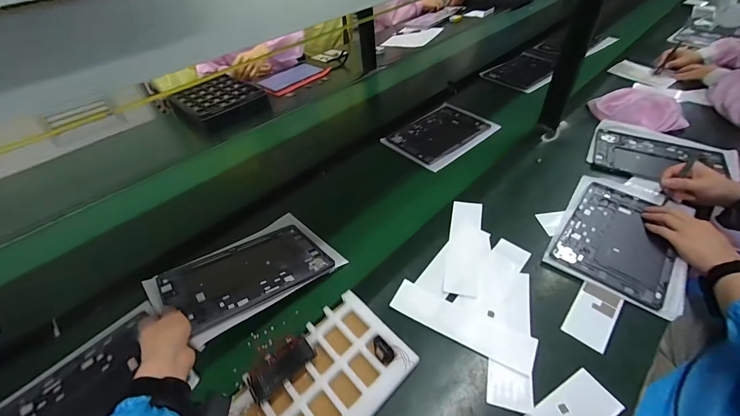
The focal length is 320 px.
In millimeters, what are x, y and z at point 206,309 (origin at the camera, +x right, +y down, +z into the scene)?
(-244, 151, 475)

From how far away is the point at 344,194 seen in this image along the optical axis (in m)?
0.75

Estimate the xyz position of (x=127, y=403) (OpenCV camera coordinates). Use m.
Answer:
(-0.238, 0.192, 0.312)

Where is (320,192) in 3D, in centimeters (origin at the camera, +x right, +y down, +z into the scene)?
(-12.1, -3.7, 77.3)

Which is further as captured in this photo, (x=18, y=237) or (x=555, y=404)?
(x=18, y=237)

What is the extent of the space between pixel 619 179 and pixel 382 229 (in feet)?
1.70

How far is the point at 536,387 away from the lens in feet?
1.40

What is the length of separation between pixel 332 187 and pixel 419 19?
138.8cm

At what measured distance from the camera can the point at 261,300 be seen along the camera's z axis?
497mm

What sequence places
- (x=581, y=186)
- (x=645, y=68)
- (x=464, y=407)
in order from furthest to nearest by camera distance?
1. (x=645, y=68)
2. (x=581, y=186)
3. (x=464, y=407)

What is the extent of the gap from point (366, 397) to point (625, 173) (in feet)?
2.30

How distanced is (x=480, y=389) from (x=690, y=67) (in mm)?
1117

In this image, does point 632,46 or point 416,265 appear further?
point 632,46

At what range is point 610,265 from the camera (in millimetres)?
541

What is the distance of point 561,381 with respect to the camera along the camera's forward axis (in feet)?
1.41

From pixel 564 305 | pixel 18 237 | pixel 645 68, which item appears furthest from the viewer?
pixel 645 68

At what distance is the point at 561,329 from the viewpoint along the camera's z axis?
48.2cm

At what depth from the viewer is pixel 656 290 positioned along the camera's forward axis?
19.86 inches

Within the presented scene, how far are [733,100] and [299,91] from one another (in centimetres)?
123.7

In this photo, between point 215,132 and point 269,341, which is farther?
point 215,132

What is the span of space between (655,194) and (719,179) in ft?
0.30

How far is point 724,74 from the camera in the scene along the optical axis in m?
0.86

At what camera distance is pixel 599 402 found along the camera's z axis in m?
0.41
